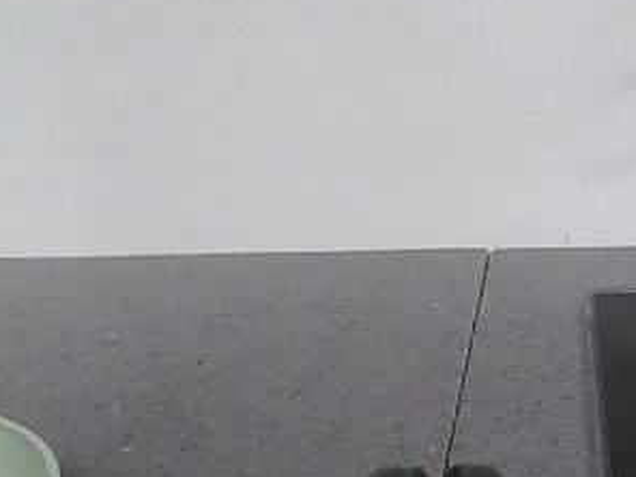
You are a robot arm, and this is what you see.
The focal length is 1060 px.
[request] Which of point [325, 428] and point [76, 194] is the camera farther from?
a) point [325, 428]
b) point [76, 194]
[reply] b
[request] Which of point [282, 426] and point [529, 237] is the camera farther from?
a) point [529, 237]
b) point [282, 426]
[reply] a
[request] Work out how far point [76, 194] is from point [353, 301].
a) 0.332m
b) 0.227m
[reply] b
